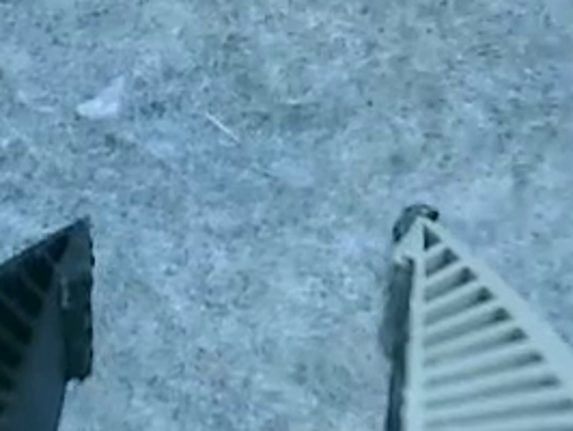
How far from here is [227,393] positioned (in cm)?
15.3

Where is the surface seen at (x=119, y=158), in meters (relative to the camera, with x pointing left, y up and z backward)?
(0.026, 0.009, -0.149)

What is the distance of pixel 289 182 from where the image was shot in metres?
0.150

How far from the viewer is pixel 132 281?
0.497ft

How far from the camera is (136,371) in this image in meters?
0.153

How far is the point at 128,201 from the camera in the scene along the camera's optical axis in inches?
5.91

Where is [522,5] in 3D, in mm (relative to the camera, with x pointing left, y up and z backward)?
(-35, 31, -148)

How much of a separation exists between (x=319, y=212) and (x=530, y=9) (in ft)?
0.142

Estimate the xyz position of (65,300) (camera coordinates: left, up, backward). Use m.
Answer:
(0.027, -0.011, -0.119)

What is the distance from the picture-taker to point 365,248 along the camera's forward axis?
5.94 inches

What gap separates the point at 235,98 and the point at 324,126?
1.4 cm

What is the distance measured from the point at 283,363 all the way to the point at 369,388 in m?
0.013

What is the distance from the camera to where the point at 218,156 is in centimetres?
14.9

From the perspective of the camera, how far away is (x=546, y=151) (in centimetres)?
15.0

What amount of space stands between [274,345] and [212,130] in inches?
1.34

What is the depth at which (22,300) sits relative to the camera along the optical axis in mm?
113
